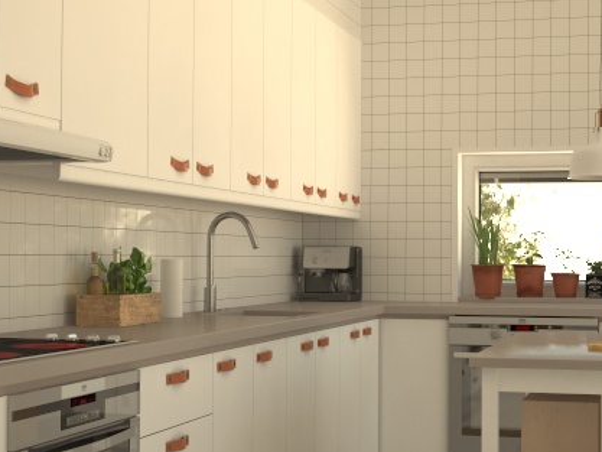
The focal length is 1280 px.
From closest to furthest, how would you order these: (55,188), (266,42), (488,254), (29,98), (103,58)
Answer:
(29,98) → (103,58) → (55,188) → (266,42) → (488,254)

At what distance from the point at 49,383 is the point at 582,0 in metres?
4.45

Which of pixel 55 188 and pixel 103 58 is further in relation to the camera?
pixel 55 188

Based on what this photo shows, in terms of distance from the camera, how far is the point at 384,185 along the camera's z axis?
6880 mm

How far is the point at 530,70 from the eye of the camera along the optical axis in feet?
21.9

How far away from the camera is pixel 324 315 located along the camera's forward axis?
17.0ft

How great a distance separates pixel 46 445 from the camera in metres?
2.90

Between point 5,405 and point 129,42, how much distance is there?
152 centimetres

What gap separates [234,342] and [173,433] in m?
0.60

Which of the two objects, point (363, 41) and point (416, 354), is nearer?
point (416, 354)

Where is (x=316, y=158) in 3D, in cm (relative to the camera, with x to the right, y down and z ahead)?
(8, -32, 603)

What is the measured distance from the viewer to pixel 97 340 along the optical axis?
3417mm

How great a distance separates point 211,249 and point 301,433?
0.90 m

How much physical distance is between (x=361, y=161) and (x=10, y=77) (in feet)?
12.6

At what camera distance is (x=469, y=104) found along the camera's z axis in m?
6.76

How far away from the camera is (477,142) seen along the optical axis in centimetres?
675

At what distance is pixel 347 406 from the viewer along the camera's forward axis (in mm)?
5667

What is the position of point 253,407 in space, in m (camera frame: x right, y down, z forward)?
(-0.16, 0.62, 4.38)

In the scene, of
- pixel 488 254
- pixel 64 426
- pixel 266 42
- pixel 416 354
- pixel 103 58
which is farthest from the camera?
pixel 488 254

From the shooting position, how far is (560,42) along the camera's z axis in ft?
21.8

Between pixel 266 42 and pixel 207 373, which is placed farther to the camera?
pixel 266 42

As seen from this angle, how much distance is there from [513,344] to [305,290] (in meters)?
2.55

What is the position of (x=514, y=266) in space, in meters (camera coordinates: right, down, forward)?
(1.12, 0.21, 6.69)
